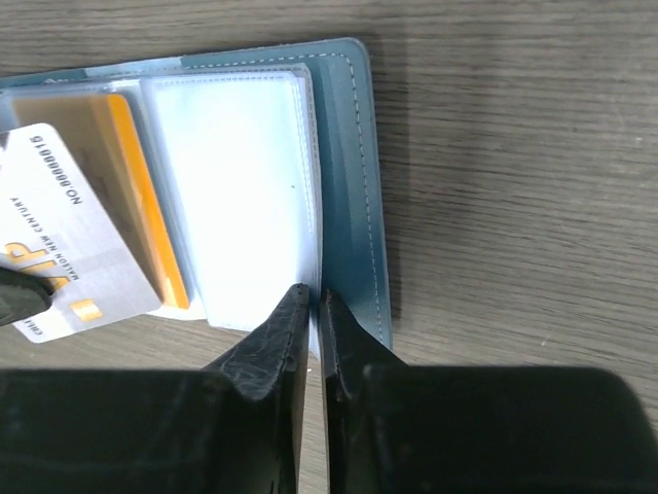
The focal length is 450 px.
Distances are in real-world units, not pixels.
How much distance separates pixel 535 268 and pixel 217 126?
0.10 meters

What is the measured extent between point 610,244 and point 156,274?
0.15 meters

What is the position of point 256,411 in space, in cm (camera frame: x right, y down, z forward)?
(-0.7, 1.7, 4.5)

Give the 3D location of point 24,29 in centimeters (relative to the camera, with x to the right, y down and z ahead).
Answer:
(-10.7, -7.6, 15.3)

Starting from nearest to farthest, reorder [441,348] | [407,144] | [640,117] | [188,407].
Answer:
[188,407] < [640,117] < [407,144] < [441,348]

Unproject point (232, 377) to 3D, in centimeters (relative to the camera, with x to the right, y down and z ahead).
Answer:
(-1.6, 2.2, 7.5)

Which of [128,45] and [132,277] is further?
[132,277]

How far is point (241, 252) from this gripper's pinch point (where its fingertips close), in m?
0.03

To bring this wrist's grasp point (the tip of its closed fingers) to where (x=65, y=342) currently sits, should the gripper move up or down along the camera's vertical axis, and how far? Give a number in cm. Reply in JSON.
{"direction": "down", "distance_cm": 3.8}

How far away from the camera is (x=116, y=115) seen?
14.5cm

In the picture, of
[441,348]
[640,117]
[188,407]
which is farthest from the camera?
[441,348]

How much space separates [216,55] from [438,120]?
0.220ft

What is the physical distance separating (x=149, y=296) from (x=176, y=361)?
2.34 inches

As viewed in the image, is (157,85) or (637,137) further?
(157,85)

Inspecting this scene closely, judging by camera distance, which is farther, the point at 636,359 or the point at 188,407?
the point at 636,359

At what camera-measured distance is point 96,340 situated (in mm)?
242

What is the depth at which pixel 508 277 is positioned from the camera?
13.6cm

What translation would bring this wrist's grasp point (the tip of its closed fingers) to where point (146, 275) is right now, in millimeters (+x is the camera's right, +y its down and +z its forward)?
(-67, -6, 26)

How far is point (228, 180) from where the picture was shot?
14.5 centimetres

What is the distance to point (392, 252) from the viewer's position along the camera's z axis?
14.6 centimetres

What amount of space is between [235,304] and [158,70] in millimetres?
87

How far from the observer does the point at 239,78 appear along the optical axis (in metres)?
0.13

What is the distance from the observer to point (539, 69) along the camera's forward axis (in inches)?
4.19

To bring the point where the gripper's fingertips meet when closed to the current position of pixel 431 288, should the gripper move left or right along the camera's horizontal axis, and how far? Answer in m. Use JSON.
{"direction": "right", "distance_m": 0.039}

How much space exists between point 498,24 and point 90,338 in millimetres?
243

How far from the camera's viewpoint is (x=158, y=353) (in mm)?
226

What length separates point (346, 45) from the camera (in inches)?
4.51
